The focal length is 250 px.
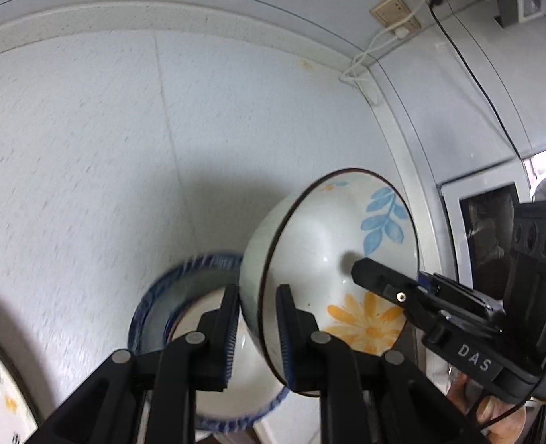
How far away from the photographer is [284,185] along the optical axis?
0.323 meters

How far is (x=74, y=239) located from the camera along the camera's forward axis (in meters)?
0.166

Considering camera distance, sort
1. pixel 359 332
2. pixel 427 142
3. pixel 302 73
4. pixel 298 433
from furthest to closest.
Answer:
pixel 427 142, pixel 302 73, pixel 298 433, pixel 359 332

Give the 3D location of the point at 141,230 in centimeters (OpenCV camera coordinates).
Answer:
(-12.3, 0.7, 20.6)

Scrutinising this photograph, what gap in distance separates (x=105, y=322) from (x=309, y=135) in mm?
378

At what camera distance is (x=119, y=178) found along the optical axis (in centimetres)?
20.3

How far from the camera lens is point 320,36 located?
41.0 centimetres

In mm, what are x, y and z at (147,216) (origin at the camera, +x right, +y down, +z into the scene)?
(-119, -5, 213)

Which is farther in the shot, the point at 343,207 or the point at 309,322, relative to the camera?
the point at 343,207

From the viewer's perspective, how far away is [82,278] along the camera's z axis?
0.163 metres

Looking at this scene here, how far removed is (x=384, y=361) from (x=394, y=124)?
0.649m

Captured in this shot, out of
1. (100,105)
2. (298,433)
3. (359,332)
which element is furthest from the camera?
(298,433)

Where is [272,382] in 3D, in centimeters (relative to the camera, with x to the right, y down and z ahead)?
(0.1, 15.4, 20.0)

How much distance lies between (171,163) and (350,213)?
185 mm

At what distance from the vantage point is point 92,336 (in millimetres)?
155

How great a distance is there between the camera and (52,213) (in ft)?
0.511

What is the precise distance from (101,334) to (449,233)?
703 mm

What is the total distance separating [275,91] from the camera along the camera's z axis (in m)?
0.361

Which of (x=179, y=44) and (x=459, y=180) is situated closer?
(x=179, y=44)

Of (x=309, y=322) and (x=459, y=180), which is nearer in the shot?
(x=309, y=322)

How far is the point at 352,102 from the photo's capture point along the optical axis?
0.518m

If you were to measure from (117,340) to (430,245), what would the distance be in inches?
26.79

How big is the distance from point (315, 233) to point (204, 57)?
310mm
